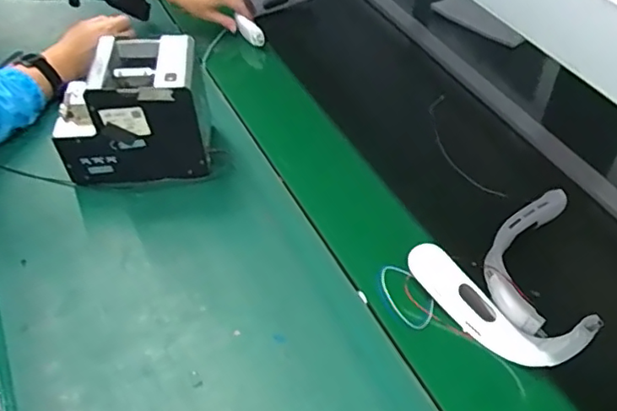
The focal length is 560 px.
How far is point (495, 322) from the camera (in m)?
0.605
